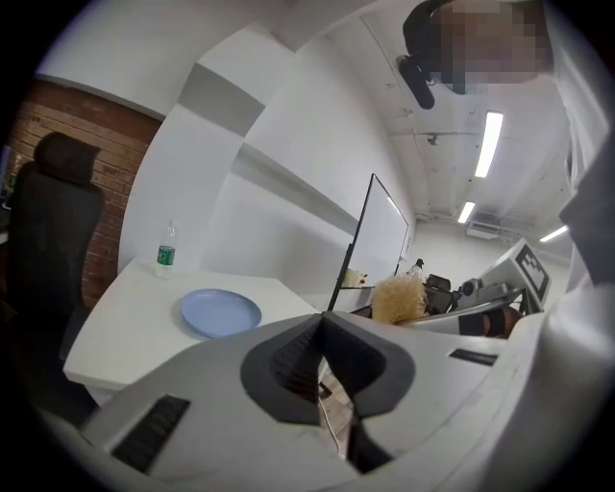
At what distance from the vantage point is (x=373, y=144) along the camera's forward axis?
5.178 ft

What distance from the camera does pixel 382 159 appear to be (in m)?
1.824

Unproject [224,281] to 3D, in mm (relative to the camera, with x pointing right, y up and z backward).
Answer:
(-423, -180, -622)

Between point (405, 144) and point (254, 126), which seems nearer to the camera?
point (254, 126)

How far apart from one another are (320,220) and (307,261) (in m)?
0.420

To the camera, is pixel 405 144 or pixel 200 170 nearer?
pixel 200 170

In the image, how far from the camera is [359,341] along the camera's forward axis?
0.066 meters

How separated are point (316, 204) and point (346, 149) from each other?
2.039ft

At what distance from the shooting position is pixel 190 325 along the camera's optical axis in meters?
0.271

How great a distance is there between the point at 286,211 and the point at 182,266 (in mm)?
786

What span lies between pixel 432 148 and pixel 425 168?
62.8 cm

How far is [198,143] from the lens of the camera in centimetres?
47.6

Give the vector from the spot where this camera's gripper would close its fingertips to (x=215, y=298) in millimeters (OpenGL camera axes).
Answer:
(-348, -139, -326)

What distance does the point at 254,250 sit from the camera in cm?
98.7

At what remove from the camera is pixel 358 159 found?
1405mm

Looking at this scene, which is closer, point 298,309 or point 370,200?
point 298,309

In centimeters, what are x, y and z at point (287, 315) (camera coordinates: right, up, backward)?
(-9.7, -28.4, -53.2)

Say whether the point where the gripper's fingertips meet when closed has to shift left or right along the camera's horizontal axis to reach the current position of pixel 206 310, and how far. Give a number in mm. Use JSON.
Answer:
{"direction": "left", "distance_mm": 338}

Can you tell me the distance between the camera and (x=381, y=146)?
176.2cm

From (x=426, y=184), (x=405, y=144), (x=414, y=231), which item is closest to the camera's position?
(x=405, y=144)

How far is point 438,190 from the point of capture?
108.47 inches

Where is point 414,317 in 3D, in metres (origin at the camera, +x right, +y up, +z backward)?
(0.088, -0.064, -0.101)

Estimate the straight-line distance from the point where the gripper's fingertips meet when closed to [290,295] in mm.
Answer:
678

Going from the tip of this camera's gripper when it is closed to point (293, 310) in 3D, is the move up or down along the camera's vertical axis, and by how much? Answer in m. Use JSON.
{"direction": "down", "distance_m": 0.236}

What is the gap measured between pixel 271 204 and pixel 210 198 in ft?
1.505

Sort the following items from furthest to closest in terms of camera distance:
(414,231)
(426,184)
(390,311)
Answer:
(414,231), (426,184), (390,311)

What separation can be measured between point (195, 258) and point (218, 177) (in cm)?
40.8
